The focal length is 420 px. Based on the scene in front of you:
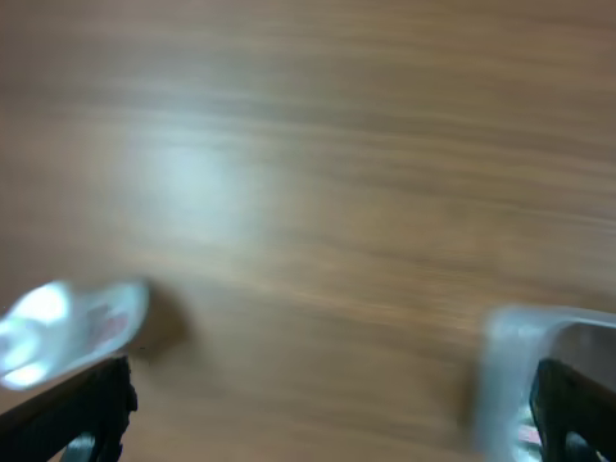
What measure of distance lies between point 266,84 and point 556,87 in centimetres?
22.1

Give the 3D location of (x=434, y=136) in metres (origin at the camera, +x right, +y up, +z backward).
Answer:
(0.096, 0.071, -0.310)

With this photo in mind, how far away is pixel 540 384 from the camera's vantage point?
0.291 feet

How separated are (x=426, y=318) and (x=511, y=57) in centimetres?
20.7

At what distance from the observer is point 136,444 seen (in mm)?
332

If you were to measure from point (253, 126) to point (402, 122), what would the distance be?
4.57 inches

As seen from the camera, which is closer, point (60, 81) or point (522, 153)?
point (522, 153)

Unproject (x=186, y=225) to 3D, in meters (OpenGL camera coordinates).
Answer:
(-0.095, 0.005, -0.336)

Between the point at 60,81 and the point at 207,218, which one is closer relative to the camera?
the point at 207,218

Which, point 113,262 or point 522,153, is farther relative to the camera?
point 113,262

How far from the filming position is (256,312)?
0.323 metres

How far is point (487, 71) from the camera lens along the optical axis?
0.306 meters

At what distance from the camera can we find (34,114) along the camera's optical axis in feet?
1.188

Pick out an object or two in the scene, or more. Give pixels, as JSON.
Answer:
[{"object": "clear bottle", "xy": [34, 336]}]

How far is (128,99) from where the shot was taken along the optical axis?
350 mm

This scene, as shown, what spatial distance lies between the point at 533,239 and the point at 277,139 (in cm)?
20.7

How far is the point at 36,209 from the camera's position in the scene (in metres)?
0.356

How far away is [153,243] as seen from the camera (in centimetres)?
33.9
